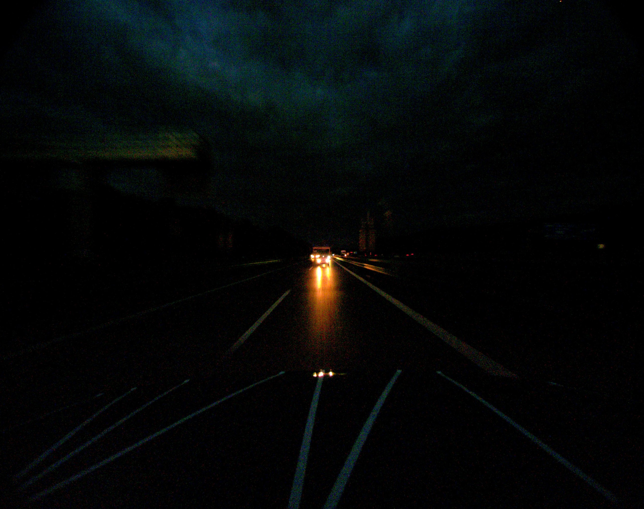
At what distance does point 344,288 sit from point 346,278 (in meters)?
4.37

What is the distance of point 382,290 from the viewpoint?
32.1 feet

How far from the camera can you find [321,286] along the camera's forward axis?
11.5 meters

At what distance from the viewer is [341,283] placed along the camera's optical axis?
492 inches

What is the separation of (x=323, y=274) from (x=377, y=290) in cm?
842

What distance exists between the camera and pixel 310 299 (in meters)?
8.47

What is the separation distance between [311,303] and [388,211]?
332 inches

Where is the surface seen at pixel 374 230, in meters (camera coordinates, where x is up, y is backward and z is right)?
(2.89, -24.88, 5.60)

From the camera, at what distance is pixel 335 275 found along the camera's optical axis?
660 inches

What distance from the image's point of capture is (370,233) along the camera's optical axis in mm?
24851

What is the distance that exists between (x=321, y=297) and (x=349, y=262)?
19.0m

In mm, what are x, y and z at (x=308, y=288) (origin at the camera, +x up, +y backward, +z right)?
(-1527, -10936, -700)

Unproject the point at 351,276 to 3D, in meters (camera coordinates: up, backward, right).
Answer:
(-1.38, -15.86, 1.97)

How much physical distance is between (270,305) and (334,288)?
12.9 ft

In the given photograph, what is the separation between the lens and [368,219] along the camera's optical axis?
80.3 ft

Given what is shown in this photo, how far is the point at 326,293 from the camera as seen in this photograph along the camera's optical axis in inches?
370

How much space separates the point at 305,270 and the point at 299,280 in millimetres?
8632

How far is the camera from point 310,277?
16.0m
